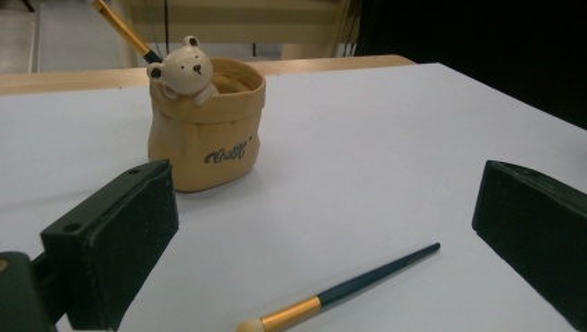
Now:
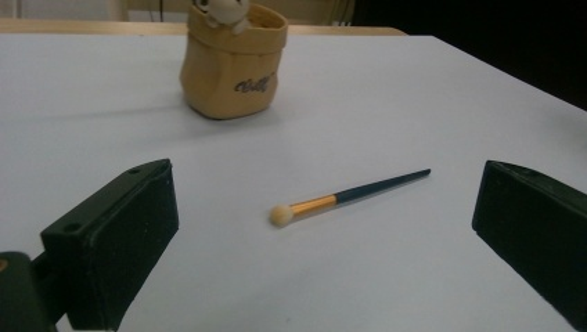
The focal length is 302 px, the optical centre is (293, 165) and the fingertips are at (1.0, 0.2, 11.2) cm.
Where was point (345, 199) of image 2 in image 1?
[332, 299]
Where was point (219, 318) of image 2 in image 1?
out of view
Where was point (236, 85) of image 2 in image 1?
[205, 156]
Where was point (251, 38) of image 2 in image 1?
[218, 106]
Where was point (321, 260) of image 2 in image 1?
out of view
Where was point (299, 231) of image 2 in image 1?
out of view
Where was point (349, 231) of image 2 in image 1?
out of view
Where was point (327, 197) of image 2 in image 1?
[309, 300]
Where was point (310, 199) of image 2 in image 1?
[288, 306]
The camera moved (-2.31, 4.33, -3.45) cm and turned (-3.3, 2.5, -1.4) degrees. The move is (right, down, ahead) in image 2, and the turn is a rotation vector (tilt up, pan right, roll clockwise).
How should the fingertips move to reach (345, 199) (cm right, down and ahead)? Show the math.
Match in image 1: (332, 299)
Lens distortion: small
Corrected for the turn = (332, 299) rotated by (3.3, -2.5, 1.4) degrees = (315, 279)
Shift in y = 279 - 199 = 80 px
Pixels from centre = 279 - 165 = 114 px
Depth = (focal length * move down - pixels from centre * move ahead) / shift = (302 * 4.33 - 114 * (-3.45)) / 80 = (1307.66 - (-393.3)) / 80 = 1700.96 / 80 = 21.3 cm
Right of the camera = (x - centre x) * depth / focal length = (345 - 293) * 21.3 / 302 = 3.7 cm
Down from the camera = (y - centre y) * depth / focal length = (199 - 165) * 21.3 / 302 = 2.4 cm
From the fingertips = (right, down, depth) - fingertips = (3.7, 2.4, 21.3) - (1.0, 0.2, 11.2) = (2.7, 2.2, 10.1) cm
If I closed now, would that point be between the fingertips? no
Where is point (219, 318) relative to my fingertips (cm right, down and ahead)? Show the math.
Match in image 1: out of view, so can't triangulate
Depth: about 13.9 cm
Right of the camera = (x - centre x) * depth / focal length = (219 - 293) * 13.9 / 302 = -3.4 cm
Down from the camera = (y - centre y) * depth / focal length = (318 - 165) * 13.9 / 302 = 7.0 cm
From the fingertips = (right, down, depth) - fingertips = (-3.4, 7.0, 13.9) - (1.0, 0.2, 11.2) = (-4.4, 6.8, 2.7) cm
If I closed now, would that point be between the fingertips? no
